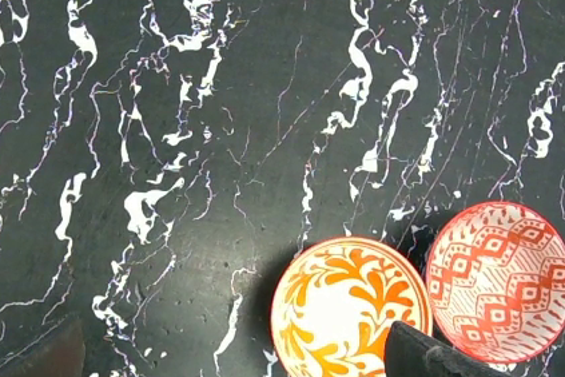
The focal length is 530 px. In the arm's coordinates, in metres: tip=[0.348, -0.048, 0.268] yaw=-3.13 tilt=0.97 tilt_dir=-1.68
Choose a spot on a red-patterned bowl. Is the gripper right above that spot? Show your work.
Red-patterned bowl: pixel (501, 268)
Spot straight below the gripper: (181, 318)
Gap right in the picture ~ 0.254 m
Gap up in the picture ~ 0.040 m
Picture right, in the arm's axes = (cos(yaw), sin(yaw)) = (cos(-3.13), sin(-3.13)) = (-1.000, -0.012)
Picture up, in the arm's axes = (-sin(yaw), cos(yaw)) = (0.012, -1.000)
Move = gap right * picture right + gap up * picture up = 0.254 * (-1.000, -0.012) + 0.040 * (0.012, -1.000) = (-0.254, -0.043) m
Goal = tip + move = (0.348, -0.048) + (-0.254, -0.043) = (0.094, -0.091) m
Distance to move = sqrt((-0.254)**2 + (-0.043)**2) = 0.258 m
Lined up (within 0.02 m)? 0.258 >= 0.02, so no
